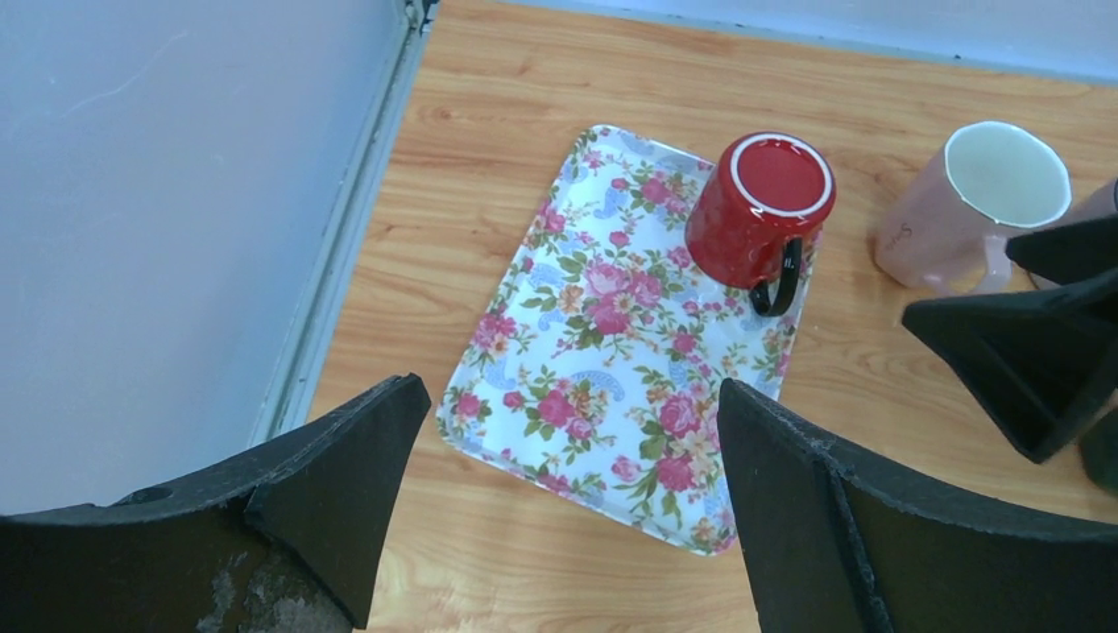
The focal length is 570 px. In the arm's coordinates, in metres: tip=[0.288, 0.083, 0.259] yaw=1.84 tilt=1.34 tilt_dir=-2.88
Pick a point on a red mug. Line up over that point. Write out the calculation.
Red mug: at (766, 201)
Where the gripper would land: (554, 511)
Gap right in the picture ≈ 0.135 m
Gap up in the picture ≈ 0.184 m
Picture right, in the arm's axes = (cos(yaw), sin(yaw)) = (cos(1.84), sin(1.84)) = (-0.266, 0.964)
Picture up, in the arm's axes = (-sin(yaw), cos(yaw)) = (-0.964, -0.266)
Move = gap right * picture right + gap up * picture up = 0.135 * (-0.266, 0.964) + 0.184 * (-0.964, -0.266) = (-0.213, 0.081) m
New position = tip + move = (0.288, 0.083) + (-0.213, 0.081) = (0.075, 0.164) m
Distance to move = sqrt((-0.213)^2 + 0.081^2) = 0.228 m
Lined up to begin with (within 0.02 m)? 0.228 >= 0.02, so no
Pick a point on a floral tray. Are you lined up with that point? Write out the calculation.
Floral tray: at (615, 335)
Where the gripper would land: (554, 511)
Gap right in the picture ≈ 0.043 m
Gap up in the picture ≈ 0.124 m
Picture right, in the arm's axes = (cos(yaw), sin(yaw)) = (cos(1.84), sin(1.84)) = (-0.266, 0.964)
Picture up, in the arm's axes = (-sin(yaw), cos(yaw)) = (-0.964, -0.266)
Move = gap right * picture right + gap up * picture up = 0.043 * (-0.266, 0.964) + 0.124 * (-0.964, -0.266) = (-0.131, 0.008) m
New position = tip + move = (0.288, 0.083) + (-0.131, 0.008) = (0.157, 0.091) m
Distance to move = sqrt((-0.131)^2 + 0.008^2) = 0.131 m
Lined up (within 0.02 m)? 0.131 >= 0.02, so no
